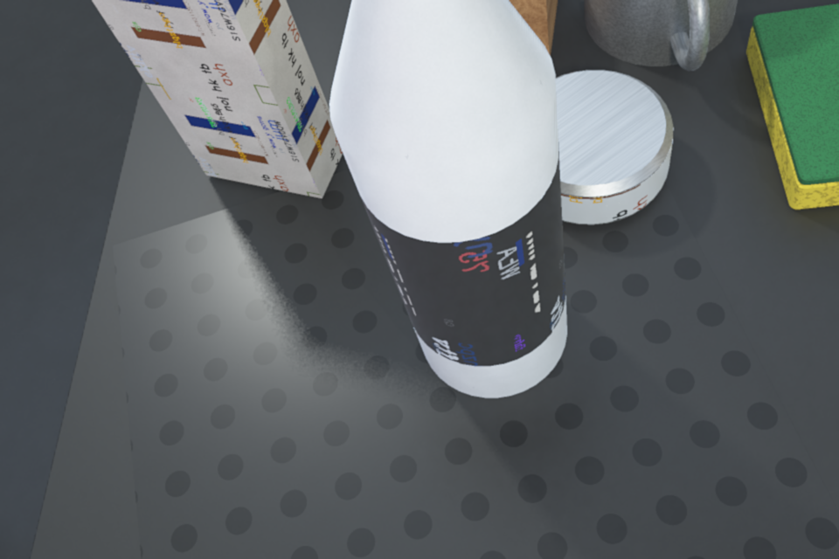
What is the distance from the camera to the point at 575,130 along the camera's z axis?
455mm

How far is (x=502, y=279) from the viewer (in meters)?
0.326

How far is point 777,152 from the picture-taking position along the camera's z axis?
46.3 cm

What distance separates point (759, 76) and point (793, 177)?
0.076m

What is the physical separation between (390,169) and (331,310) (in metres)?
0.209

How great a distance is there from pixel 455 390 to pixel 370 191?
0.169 metres

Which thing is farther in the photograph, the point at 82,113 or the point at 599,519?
the point at 82,113

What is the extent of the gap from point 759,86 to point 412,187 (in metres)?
0.299

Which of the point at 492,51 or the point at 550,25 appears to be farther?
the point at 550,25

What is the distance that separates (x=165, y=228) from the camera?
1.695 feet

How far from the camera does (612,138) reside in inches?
17.65

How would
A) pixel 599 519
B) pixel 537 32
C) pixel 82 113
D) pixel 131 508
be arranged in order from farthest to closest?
pixel 82 113 → pixel 537 32 → pixel 131 508 → pixel 599 519

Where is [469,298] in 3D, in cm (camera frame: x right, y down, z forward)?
(2.0, 0.7, 33.4)

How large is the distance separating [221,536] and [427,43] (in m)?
0.279

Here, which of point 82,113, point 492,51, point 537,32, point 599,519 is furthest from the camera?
point 82,113

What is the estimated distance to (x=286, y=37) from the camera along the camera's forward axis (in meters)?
0.426

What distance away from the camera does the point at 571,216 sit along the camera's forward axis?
18.03 inches

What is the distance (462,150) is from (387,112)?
2.6 centimetres

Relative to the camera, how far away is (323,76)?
55.5cm

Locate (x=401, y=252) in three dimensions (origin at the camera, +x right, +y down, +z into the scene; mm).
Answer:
(-7, -10, 319)

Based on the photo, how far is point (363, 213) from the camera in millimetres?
495

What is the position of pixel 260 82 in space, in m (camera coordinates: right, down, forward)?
(-0.078, -0.097, 0.420)

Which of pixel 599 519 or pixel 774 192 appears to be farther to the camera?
pixel 774 192
